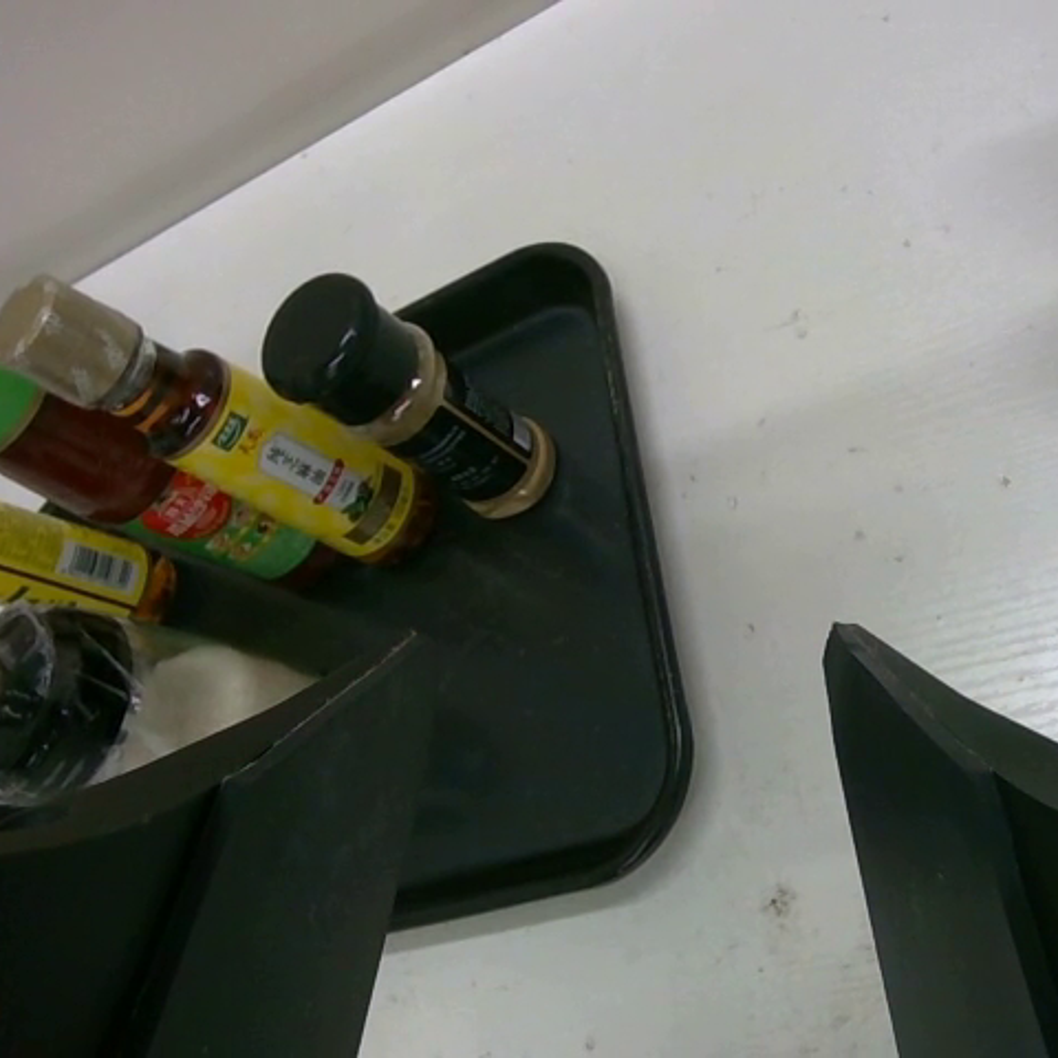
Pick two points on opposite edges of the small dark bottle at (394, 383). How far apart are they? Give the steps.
Physical size ≈ 10.8 cm
Edges: (278, 313), (552, 478)
Size in pixels = √((552 − 278)² + (478 − 313)²) = 320 px
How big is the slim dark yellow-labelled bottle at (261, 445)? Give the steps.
Physical size ≈ 14.9 cm
Edges: (3, 307), (424, 533)
Size in pixels = √((424 − 3)² + (533 − 307)²) = 478 px
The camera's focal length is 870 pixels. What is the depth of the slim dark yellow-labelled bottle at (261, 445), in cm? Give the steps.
Distance from the camera = focal length × physical size ÷ size in pixels = 870 × 14.9 ÷ 478 = 27.1 cm
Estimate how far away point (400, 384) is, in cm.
25.9
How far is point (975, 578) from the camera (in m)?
0.249
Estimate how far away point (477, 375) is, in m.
0.365
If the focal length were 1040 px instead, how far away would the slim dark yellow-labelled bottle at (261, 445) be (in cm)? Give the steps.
Distance from the camera = focal length × physical size ÷ size in pixels = 1040 × 14.9 ÷ 478 = 32.4 cm
